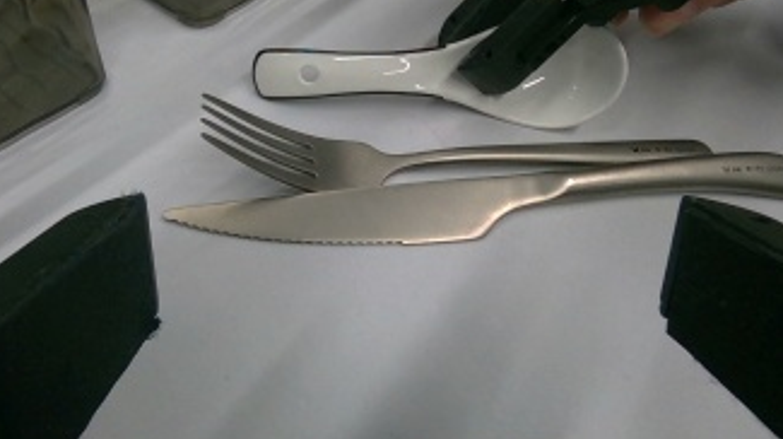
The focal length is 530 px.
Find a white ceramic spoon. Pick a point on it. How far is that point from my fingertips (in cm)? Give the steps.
Where the fingertips would meet: at (406, 213), depth ≈ 11.4 cm
White ceramic spoon: at (427, 75), depth ≈ 19.7 cm
Ahead = object depth − fingertip depth = 19.7 − 11.4 = 8.3 cm
Right of the fingertips ≈ 1.5 cm
Down from the fingertips ≈ -4.6 cm
Distance = √(ahead² + right² + down²) = √(8.3² + 1.5² + (-4.6)²) = 9.6 cm
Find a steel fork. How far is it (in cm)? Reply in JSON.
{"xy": [381, 162], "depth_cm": 17.9}
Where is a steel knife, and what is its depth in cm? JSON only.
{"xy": [454, 206], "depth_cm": 17.3}
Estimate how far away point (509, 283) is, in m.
0.159
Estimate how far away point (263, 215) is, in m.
0.159
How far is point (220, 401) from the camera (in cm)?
12.7
